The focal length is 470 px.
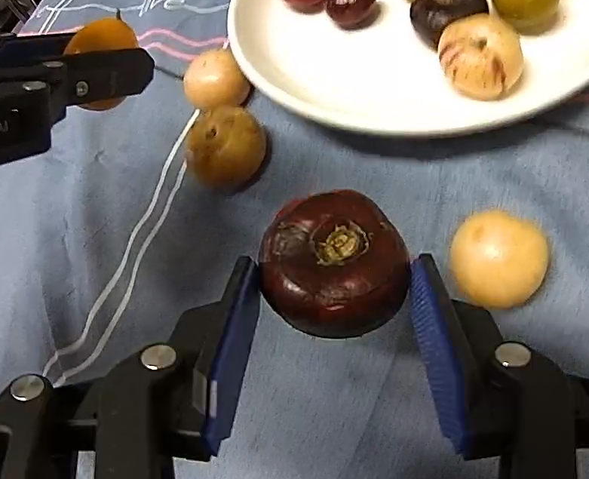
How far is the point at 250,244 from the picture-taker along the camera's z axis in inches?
9.22

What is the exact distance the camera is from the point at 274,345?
20.7 centimetres

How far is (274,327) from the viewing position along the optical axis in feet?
0.690

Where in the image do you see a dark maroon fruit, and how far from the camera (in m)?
(333, 261), 0.116 m

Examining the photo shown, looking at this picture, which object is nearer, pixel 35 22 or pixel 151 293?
pixel 151 293

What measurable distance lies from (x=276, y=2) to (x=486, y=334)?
0.887 feet

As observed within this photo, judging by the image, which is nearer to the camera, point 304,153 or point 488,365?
point 488,365

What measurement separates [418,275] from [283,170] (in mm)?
144

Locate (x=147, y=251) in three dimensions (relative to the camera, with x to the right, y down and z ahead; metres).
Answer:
(-0.084, 0.009, 0.258)

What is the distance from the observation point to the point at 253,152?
236mm

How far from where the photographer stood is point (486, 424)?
0.067 metres

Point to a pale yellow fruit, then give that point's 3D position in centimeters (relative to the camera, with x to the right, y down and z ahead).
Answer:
(498, 257), at (7.2, 0.8, 15.5)

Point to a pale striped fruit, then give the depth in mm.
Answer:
(477, 56), 183 mm

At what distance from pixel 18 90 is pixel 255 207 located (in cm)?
15.3

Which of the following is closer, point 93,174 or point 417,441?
point 417,441

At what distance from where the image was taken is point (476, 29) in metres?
0.186

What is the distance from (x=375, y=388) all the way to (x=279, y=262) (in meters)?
0.091

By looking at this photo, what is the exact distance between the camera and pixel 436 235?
7.76 inches

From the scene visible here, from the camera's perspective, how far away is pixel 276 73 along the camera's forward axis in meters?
0.247

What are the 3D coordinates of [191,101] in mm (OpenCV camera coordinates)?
(-66, -85, 278)
